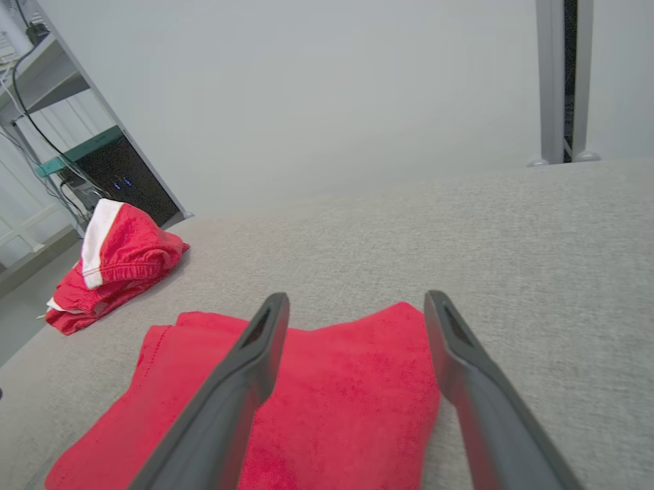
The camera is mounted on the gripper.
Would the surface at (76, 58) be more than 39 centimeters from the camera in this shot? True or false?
True.
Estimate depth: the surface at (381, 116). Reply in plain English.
About 59.6 centimeters.
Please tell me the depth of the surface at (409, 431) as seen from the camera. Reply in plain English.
Estimated at 12.5 centimeters.
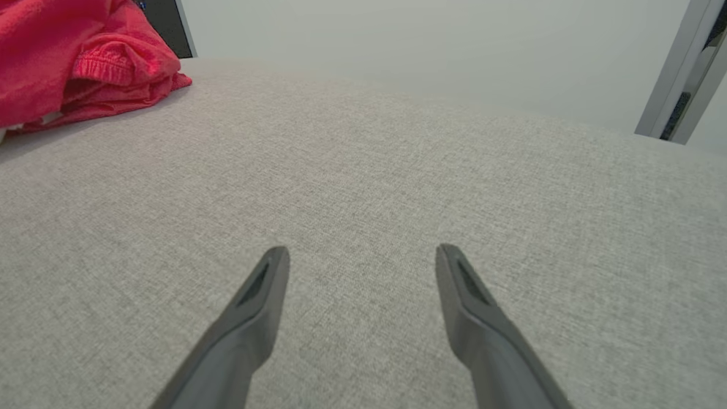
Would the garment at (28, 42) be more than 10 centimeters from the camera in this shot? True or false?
True.
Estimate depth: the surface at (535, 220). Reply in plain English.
About 16.9 centimeters.
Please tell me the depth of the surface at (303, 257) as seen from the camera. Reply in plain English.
Estimated at 15.6 centimeters.
